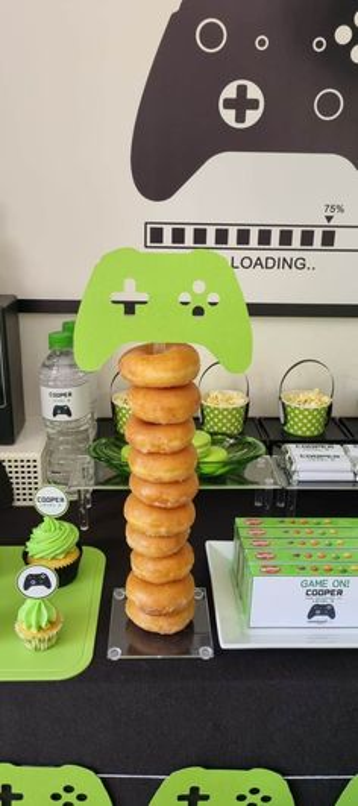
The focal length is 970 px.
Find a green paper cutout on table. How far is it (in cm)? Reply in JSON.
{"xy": [163, 307], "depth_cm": 97.8}
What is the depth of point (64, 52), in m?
1.360
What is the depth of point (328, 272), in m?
1.463
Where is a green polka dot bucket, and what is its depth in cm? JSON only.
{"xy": [305, 406], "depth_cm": 142.8}
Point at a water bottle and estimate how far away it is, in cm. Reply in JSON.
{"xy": [64, 409], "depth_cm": 134.6}
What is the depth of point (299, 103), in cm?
138.4
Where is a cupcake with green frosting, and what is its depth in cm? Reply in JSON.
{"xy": [55, 548], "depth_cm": 111.0}
